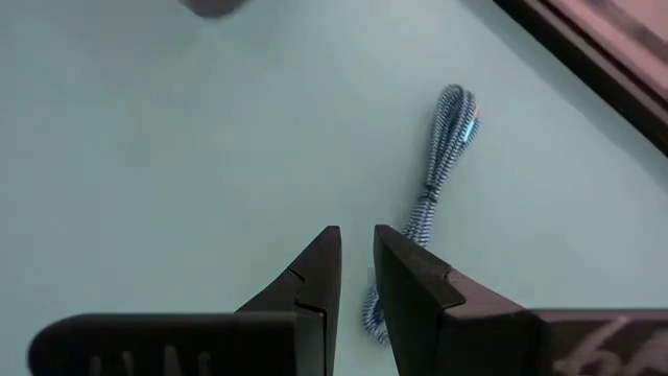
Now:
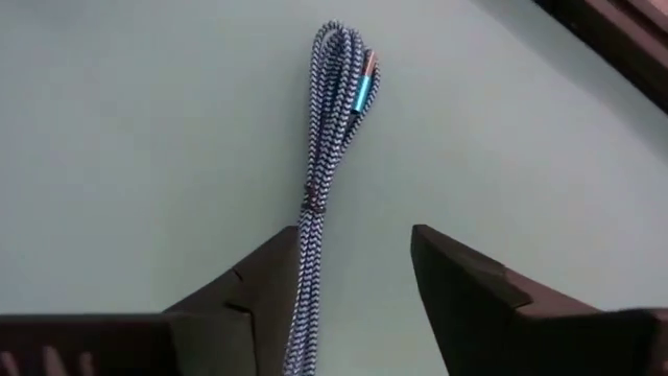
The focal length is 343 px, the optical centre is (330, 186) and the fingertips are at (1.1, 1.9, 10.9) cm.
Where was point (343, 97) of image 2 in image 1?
[459, 130]
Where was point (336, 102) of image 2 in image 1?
[453, 133]
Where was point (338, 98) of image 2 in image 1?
[455, 130]
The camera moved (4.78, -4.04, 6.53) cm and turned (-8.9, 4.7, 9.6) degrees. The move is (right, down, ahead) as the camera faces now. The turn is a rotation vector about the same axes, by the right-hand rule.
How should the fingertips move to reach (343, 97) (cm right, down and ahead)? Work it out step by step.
Same point in image 1: (459, 130)
Lens distortion: small
With the camera's turn undone = (459, 130) rotated by (8.9, -4.7, -9.6) degrees = (417, 57)
Shift in x = 417 - 343 = 74 px
Pixels from centre = 417 - 330 = 87 px
Depth = (focal length × move right - pixels from centre × move ahead) / shift = (343 × 4.78 - 87 × 6.53) / 74 = (1639.54 - 568.11) / 74 = 1071.43 / 74 = 14.5 cm
Right of the camera = (x - centre x) × depth / focal length = (343 - 330) × 14.5 / 343 = 0.5 cm
Down from the camera = (y - centre y) × depth / focal length = (97 - 186) × 14.5 / 343 = -3.8 cm
Offset = (right, down, depth) - fingertips = (0.5, -3.8, 14.5) - (1.1, 1.9, 10.9) = (-0.6, -5.7, 3.6) cm
Would the fingertips close on that exact spot? no
